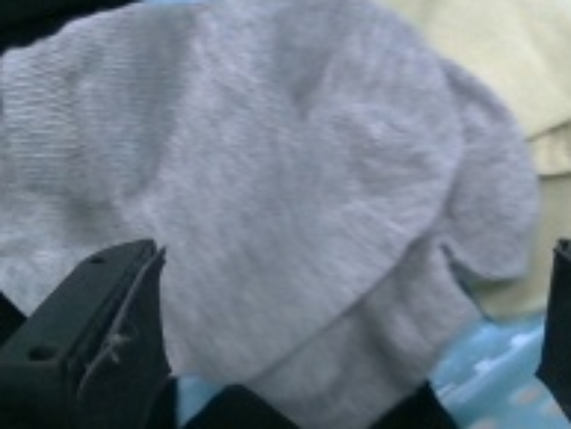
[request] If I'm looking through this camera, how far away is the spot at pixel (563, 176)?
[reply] about 18.8 cm
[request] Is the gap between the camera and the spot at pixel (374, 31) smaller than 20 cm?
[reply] yep
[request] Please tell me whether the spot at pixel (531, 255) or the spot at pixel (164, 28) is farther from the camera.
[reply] the spot at pixel (531, 255)
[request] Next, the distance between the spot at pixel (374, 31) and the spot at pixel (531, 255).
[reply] about 9.3 cm
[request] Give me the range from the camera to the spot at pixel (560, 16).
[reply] about 19.2 cm
